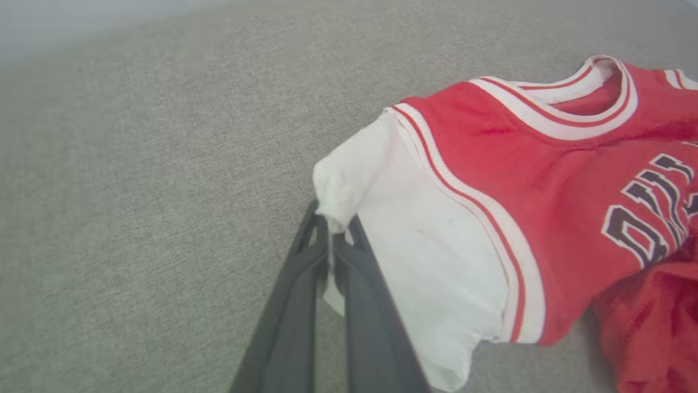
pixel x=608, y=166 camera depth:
19 centimeters
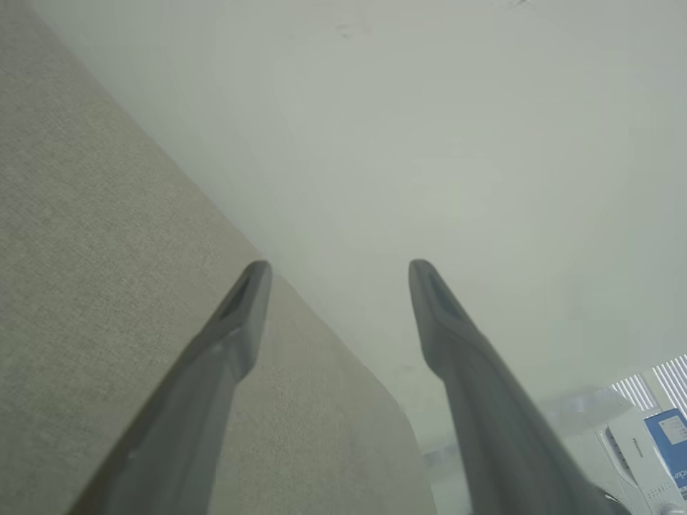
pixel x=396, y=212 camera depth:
67 centimeters
